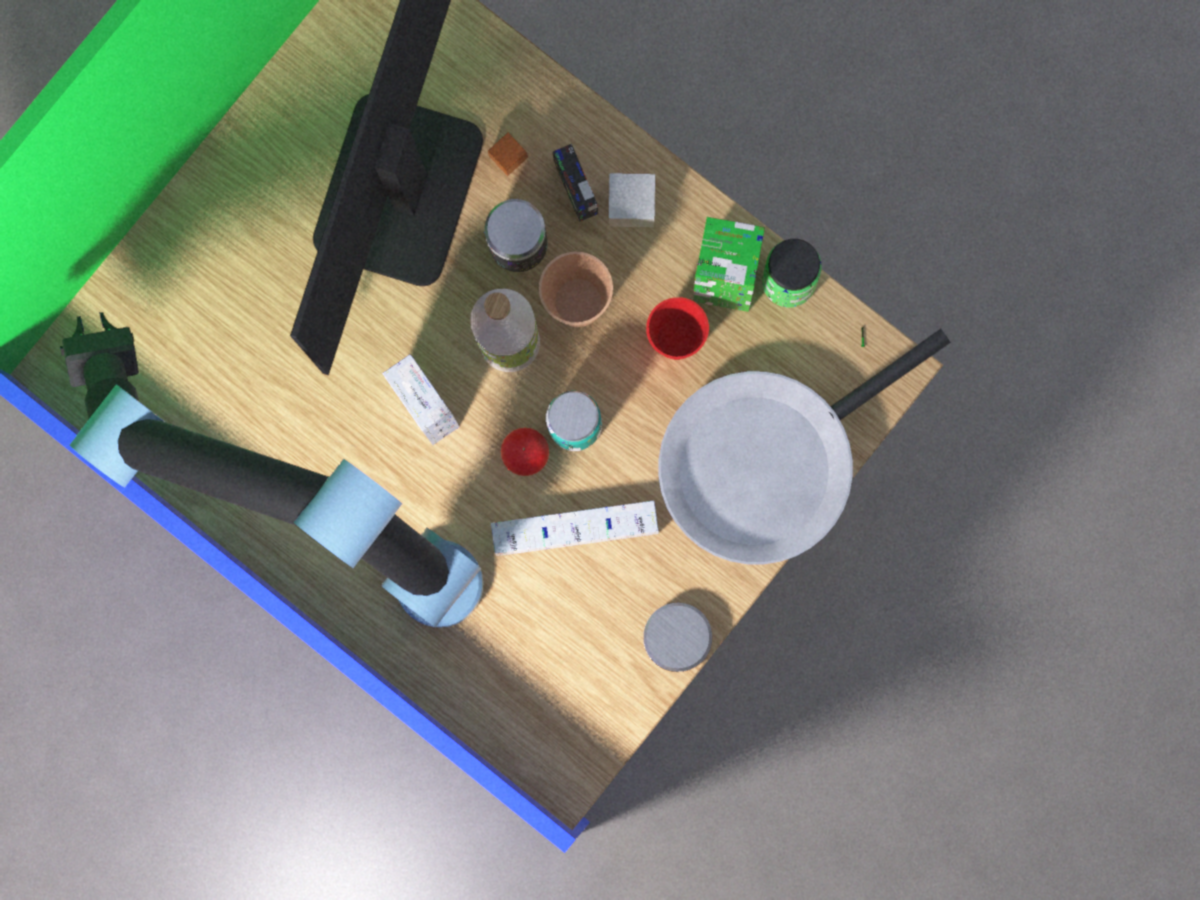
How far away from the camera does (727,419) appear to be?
357.6cm

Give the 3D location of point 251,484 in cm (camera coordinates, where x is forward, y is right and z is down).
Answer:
(316.3, -38.6, 3.8)

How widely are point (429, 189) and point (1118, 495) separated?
1.23 meters

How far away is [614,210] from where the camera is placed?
3553 mm

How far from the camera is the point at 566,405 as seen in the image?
3483 mm

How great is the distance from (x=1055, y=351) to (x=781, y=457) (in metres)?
0.84

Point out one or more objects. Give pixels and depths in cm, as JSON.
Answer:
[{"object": "cup", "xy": [677, 328], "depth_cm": 358.9}, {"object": "pan", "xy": [765, 460], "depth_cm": 357.0}]

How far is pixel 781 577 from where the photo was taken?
13.881ft

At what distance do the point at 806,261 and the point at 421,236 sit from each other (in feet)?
1.63

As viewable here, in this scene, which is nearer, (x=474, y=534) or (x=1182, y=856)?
(x=474, y=534)

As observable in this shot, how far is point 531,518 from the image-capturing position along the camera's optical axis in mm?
3528

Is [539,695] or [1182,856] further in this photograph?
[1182,856]

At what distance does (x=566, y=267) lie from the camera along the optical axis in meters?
3.54

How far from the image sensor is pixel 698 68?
14.152 feet

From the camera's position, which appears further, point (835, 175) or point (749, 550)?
point (835, 175)

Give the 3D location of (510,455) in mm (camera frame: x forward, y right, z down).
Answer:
(3529, -111, 7)

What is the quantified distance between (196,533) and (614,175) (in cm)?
68.2

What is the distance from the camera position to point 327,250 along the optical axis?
3.20m
